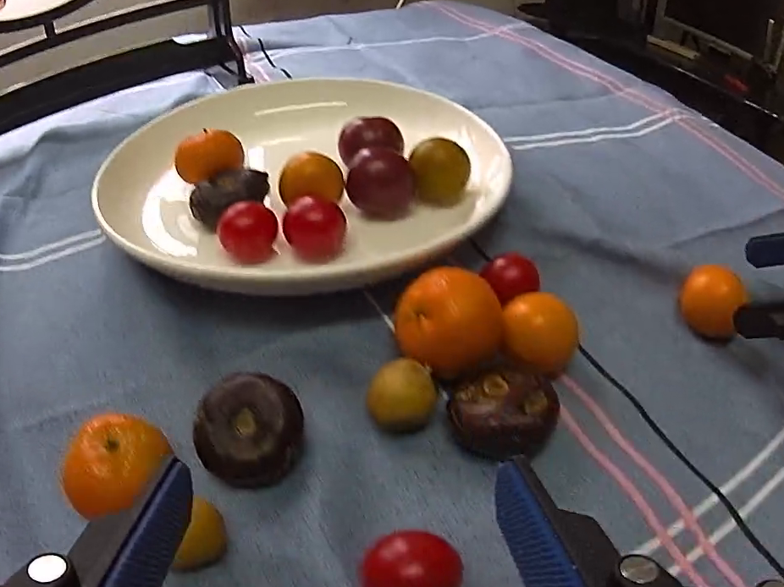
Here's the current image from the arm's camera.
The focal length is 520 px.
the dark brown round fruit located at (248,425) z distance from camera: 18.0 centimeters
the dark brown round fruit located at (248,425) width: 4.0 centimeters
estimated depth of the red tomato located at (314,226): 24.8 centimeters
true distance the smooth round red fruit located at (413,569) to the red tomato located at (314,226): 16.6 centimeters
